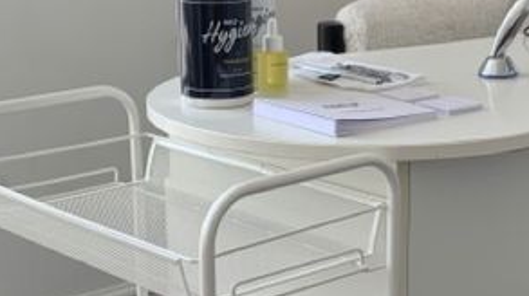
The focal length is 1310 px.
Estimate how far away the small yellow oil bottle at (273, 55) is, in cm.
160.4
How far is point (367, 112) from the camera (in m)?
1.53
